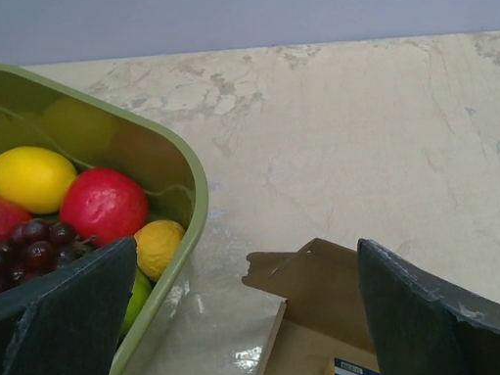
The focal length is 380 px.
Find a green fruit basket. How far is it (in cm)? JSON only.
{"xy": [2, 107], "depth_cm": 36.1}
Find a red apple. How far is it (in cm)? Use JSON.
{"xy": [105, 205], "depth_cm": 33.7}
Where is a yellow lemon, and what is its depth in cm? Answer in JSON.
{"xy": [32, 176], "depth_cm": 36.3}
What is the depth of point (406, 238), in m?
0.46
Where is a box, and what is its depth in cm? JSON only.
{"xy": [320, 325], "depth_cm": 37.8}
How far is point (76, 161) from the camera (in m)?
0.39
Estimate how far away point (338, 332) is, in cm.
37.5
